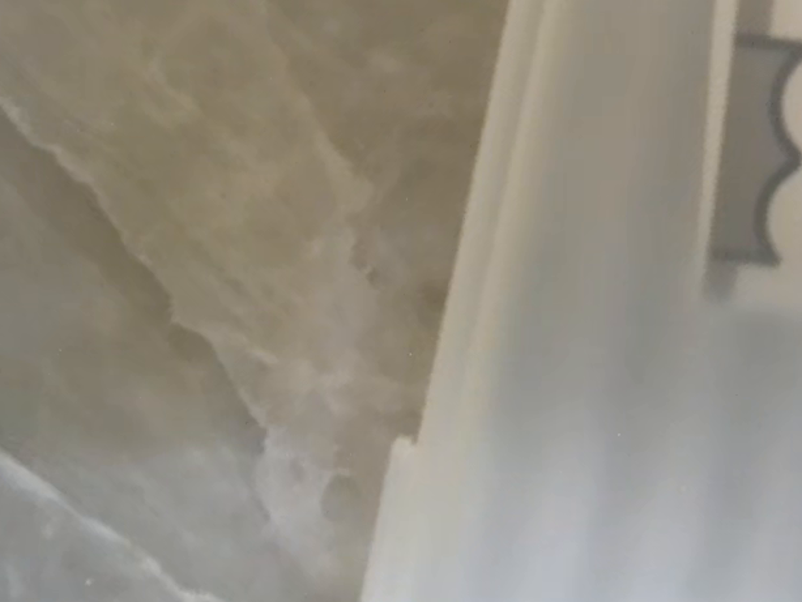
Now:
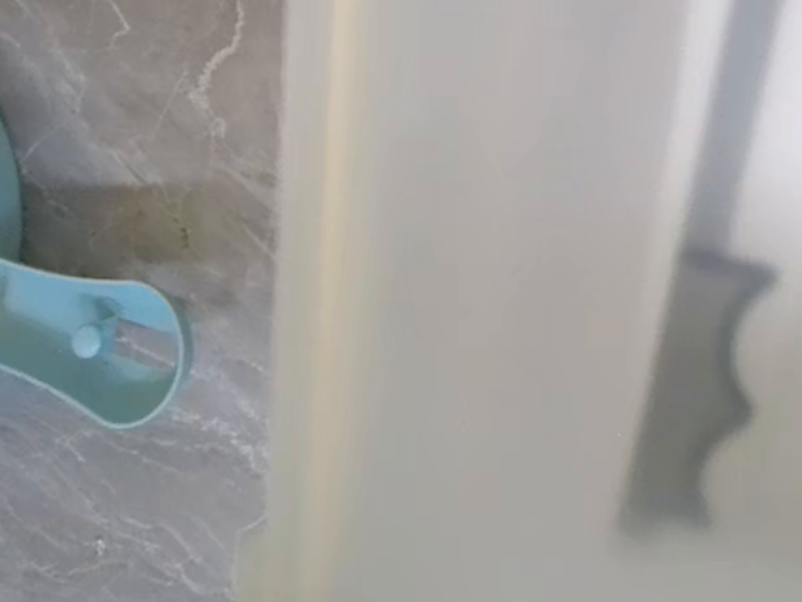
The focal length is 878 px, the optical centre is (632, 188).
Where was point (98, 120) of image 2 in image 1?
out of view
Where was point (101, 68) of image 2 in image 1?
out of view
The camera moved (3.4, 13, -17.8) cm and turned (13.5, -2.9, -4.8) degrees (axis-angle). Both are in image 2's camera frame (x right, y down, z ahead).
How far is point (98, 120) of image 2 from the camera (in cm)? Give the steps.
Match in image 1: out of view, so can't triangulate
Depth by eye ≈ 28.9 cm
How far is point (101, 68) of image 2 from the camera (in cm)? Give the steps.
Match in image 1: out of view, so can't triangulate
Depth by eye ≈ 29.0 cm
